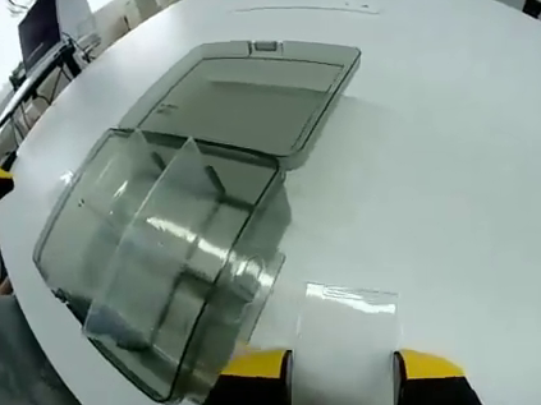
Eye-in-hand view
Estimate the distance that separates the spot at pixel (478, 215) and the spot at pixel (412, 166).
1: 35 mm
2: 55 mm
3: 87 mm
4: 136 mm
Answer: 2
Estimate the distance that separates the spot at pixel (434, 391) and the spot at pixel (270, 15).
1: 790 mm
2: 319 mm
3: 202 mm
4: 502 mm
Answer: 4
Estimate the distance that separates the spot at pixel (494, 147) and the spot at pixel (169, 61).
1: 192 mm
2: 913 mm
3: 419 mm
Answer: 3
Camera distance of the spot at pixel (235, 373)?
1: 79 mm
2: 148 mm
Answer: 1
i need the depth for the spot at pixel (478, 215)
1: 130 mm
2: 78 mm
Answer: 1
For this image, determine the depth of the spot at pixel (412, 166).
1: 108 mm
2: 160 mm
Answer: 2
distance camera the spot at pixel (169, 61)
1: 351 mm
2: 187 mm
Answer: 1
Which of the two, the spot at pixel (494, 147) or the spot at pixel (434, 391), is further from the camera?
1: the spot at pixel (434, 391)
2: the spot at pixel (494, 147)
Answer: 2
